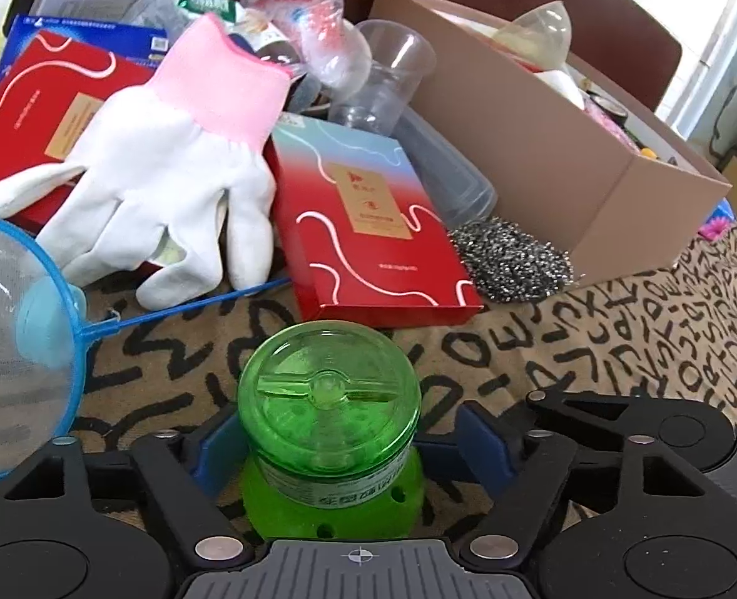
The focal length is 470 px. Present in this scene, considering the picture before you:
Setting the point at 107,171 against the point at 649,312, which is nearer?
the point at 107,171

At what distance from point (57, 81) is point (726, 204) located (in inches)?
29.76

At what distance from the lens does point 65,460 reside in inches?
2.98

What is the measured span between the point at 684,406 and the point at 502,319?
5.46 inches

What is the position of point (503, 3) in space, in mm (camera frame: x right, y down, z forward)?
(159, -342, 447)

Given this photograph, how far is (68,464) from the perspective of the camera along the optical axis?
75 mm

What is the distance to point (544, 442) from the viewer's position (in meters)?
0.097

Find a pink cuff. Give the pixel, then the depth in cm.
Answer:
(220, 84), 20.6 cm

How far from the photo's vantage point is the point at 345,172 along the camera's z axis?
251 millimetres

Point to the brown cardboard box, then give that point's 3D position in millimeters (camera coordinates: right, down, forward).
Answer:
(557, 170), at (116, -78, 261)

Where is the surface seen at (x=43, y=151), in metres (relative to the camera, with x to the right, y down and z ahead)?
(-0.142, -0.065, 0.161)

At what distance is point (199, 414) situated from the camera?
0.170m

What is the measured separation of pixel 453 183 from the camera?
0.289m

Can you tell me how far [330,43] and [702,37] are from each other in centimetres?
93.0

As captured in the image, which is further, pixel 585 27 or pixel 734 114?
pixel 734 114

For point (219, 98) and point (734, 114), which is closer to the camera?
point (219, 98)

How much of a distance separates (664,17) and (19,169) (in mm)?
945

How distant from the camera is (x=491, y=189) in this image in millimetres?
292

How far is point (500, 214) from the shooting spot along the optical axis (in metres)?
0.306

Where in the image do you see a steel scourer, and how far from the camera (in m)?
[513, 261], 0.257 m
